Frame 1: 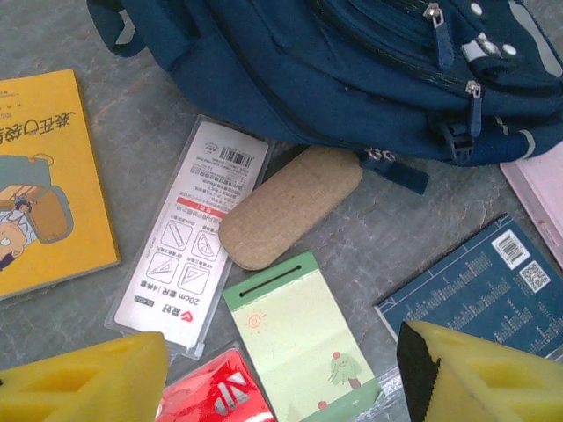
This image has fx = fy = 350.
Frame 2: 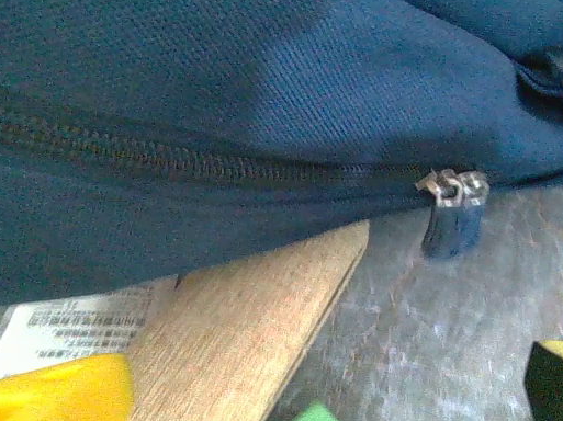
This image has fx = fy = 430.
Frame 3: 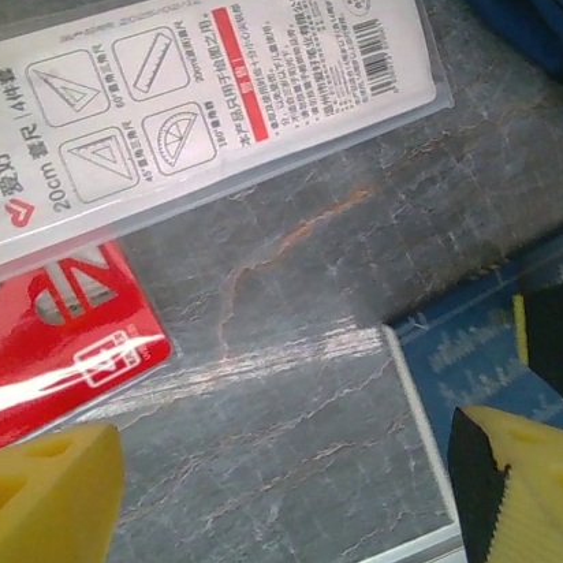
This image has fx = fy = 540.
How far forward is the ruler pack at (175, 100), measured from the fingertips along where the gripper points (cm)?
14.6 centimeters
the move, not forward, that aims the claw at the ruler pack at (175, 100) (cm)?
4.4 centimeters to the left / 2.8 centimeters up
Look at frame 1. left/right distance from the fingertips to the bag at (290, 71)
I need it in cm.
0.5 centimeters to the right
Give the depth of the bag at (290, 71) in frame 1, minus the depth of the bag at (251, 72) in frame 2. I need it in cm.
14.1 centimeters
